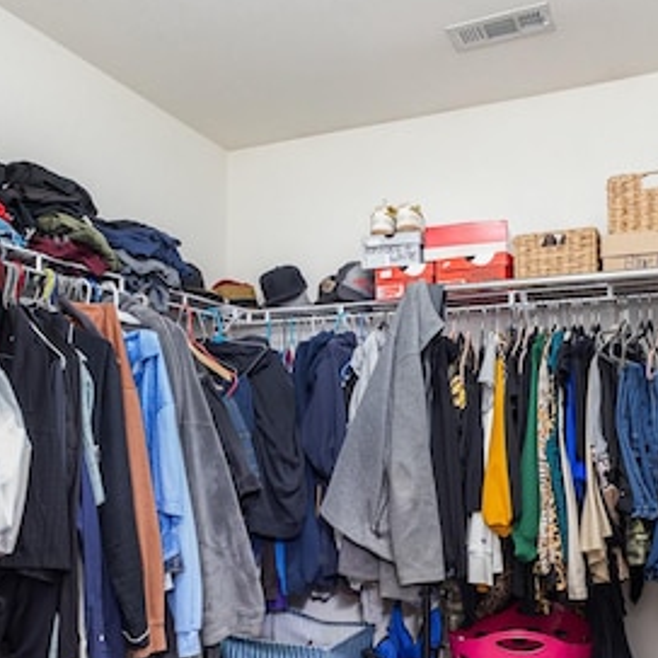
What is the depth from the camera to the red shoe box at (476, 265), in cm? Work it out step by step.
Edge pixels: (431, 274), (513, 264)
True size parallel to the image plane ≈ 29.9 cm
Size in the image = √((513 - 431)² + (274 - 264)²) = 83 px
Focal length ≈ 710 px
Depth = focal length × true size / size in the image = 710 × 29.9 / 83 = 255.8 cm
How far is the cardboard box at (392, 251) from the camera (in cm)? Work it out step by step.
Edge pixels: (361, 252), (423, 248)
True size parallel to the image plane ≈ 23.3 cm
Size in the image = √((423 - 361)² + (252 - 248)²) = 62 px
Depth = focal length × true size / size in the image = 710 × 23.3 / 62 = 266.8 cm
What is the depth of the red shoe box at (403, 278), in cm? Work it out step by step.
Edge pixels: (374, 286), (434, 279)
True size parallel to the image plane ≈ 22.8 cm
Size in the image = √((434 - 374)² + (286 - 279)²) = 60 px
Depth = focal length × true size / size in the image = 710 × 22.8 / 60 = 269.8 cm
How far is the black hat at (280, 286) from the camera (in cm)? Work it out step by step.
Edge pixels: (258, 285), (307, 285)
True size parallel to the image plane ≈ 21.1 cm
Size in the image = 307 - 258 = 49 px
Depth = focal length × true size / size in the image = 710 × 21.1 / 49 = 305.7 cm
